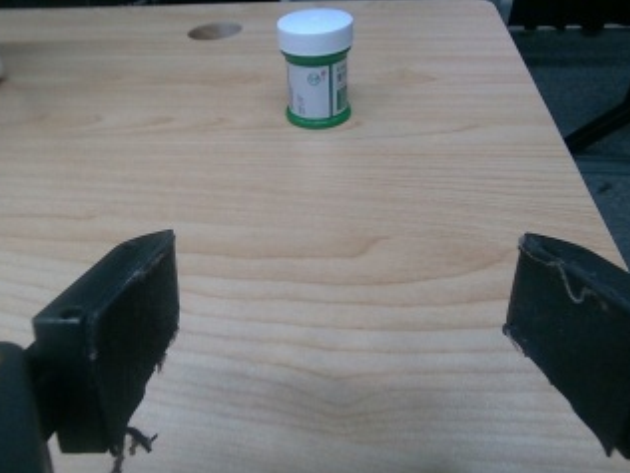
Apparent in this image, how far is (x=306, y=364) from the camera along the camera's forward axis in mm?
143

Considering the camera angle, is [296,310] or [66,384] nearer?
[66,384]

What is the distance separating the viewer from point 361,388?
0.14 meters

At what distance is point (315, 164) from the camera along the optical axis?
225 mm

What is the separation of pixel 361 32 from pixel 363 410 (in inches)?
12.76

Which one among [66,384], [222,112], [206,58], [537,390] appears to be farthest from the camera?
[206,58]

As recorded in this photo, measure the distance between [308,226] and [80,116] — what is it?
0.19 metres

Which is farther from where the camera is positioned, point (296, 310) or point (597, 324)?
point (296, 310)

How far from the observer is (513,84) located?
28.1 cm

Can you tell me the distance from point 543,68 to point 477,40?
63.02 inches

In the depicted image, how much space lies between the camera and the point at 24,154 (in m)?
0.25

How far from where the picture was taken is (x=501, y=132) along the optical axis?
0.24 metres

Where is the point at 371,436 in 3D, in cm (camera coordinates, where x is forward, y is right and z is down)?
(12.5, 1.6, 5.8)

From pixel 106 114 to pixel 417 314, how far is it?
0.24 meters

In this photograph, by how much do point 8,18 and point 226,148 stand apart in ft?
1.34

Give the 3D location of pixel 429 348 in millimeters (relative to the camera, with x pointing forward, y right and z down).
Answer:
(146, 38, 37)

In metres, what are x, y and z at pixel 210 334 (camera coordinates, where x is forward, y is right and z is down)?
(0.152, -0.037, 0.035)

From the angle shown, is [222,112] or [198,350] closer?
[198,350]

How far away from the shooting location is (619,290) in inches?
2.84

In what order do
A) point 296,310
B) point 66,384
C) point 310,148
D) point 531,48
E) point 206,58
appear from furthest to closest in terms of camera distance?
point 531,48 > point 206,58 > point 310,148 > point 296,310 > point 66,384

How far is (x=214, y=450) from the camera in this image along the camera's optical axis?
0.405 ft

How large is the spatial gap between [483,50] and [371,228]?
8.50 inches

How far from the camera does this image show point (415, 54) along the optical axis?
0.33 m
